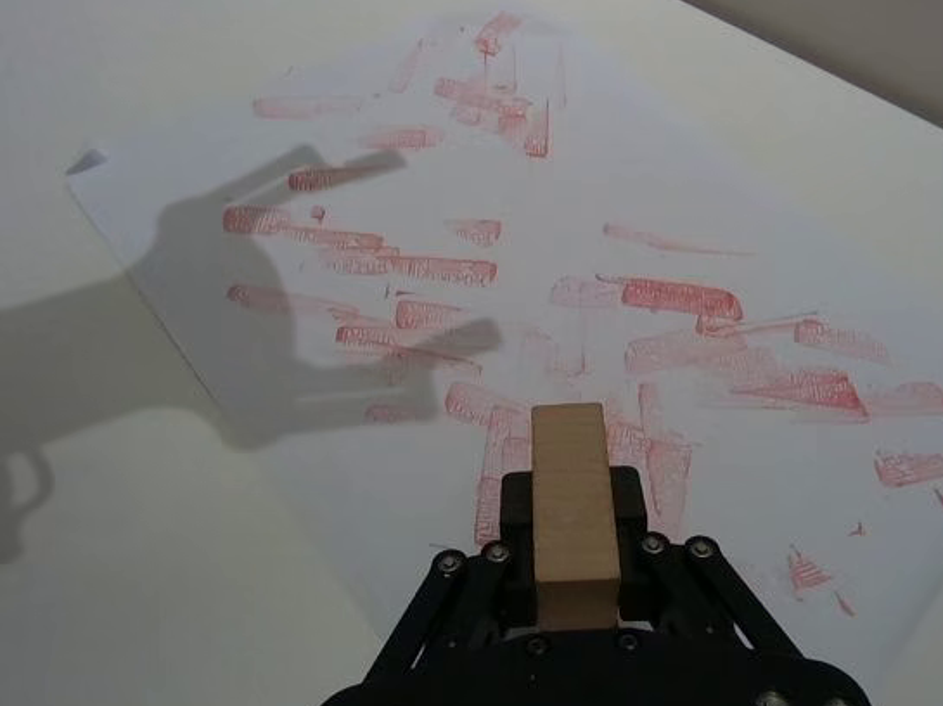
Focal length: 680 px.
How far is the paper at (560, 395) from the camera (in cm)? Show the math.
Actual size: about 29.5 cm
Endpoints: (193, 120), (896, 647)
Apparent size = sqrt((896 - 193)^2 + (647 - 120)^2) = 879 px
Distance = focal length * actual size / apparent size = 680 * 29.5 / 879 = 22.8 cm
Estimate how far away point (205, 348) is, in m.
0.209
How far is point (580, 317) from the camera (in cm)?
22.9
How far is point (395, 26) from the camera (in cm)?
30.5
